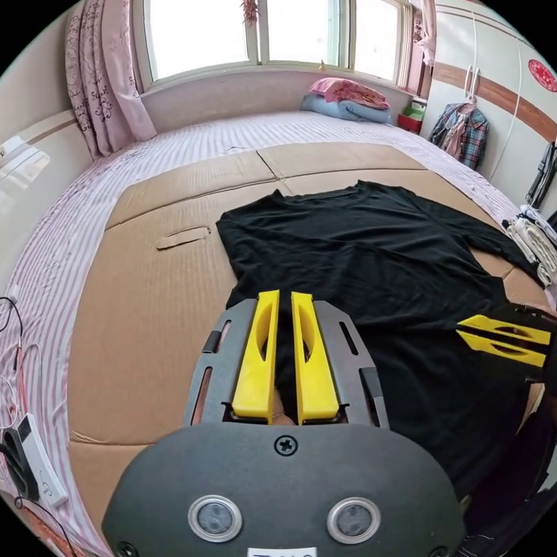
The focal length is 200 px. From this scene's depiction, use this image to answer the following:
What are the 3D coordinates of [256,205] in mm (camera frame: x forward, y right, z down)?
(466, -53, -179)

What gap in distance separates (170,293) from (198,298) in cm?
6.0

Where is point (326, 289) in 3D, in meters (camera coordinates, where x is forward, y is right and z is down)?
(0.317, 0.078, 0.018)

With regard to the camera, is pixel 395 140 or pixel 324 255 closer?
pixel 324 255

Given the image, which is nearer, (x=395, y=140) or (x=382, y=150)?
(x=382, y=150)

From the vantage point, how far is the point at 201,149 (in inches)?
35.00

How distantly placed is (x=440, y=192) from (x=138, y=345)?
1036 millimetres

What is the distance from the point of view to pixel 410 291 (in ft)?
1.005

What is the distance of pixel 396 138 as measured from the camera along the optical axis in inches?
44.73

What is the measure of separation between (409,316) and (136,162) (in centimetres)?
146.1

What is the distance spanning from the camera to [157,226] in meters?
0.459

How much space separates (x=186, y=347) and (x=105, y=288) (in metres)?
0.273

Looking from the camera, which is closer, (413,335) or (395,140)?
(413,335)

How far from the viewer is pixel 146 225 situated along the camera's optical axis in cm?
46.6

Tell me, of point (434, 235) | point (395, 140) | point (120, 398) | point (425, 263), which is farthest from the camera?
point (395, 140)

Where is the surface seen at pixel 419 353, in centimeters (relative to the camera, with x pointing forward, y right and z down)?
(24.1, 21.7, 11.0)

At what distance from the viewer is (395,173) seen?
64.8 centimetres

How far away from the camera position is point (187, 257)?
38.2cm

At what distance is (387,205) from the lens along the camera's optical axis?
0.478m

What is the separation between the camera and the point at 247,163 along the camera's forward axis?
0.662m

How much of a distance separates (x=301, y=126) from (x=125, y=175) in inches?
45.10

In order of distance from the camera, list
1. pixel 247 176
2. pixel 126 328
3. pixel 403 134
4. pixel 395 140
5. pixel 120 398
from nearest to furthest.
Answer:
pixel 120 398 < pixel 126 328 < pixel 247 176 < pixel 395 140 < pixel 403 134

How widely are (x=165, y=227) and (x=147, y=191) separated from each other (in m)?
0.312
